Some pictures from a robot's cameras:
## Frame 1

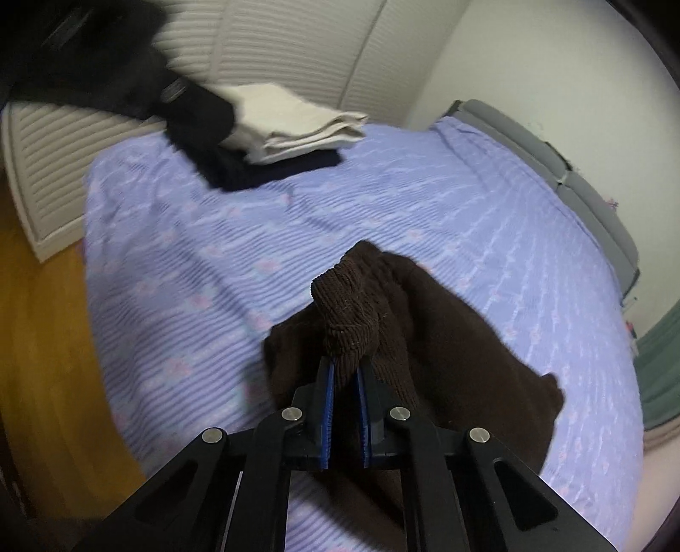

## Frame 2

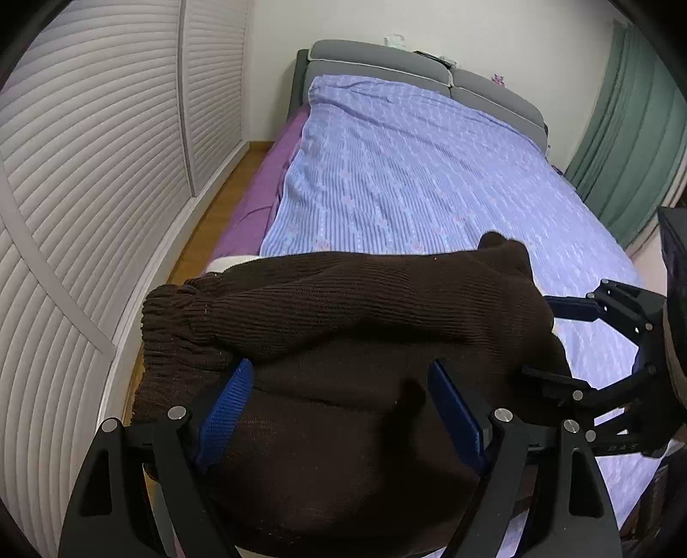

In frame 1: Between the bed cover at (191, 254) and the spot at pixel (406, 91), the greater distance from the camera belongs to the spot at pixel (406, 91).
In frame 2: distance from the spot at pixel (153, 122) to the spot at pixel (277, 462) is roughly 1137 millimetres
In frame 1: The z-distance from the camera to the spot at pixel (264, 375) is 206 millimetres.
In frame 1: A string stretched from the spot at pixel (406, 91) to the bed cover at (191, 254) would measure 2276 millimetres.
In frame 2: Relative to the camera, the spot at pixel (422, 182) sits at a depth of 527 millimetres.
